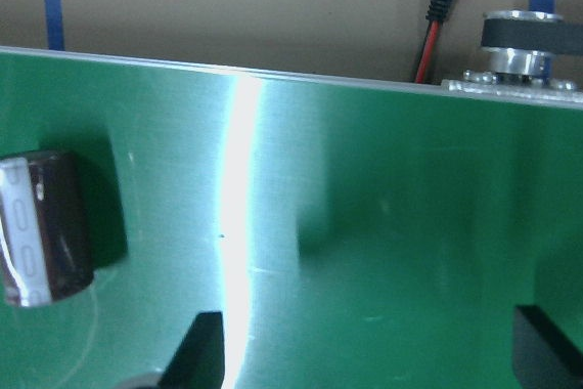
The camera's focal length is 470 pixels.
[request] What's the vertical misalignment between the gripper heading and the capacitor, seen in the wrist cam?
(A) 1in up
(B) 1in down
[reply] A
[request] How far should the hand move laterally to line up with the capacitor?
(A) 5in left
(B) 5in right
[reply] A
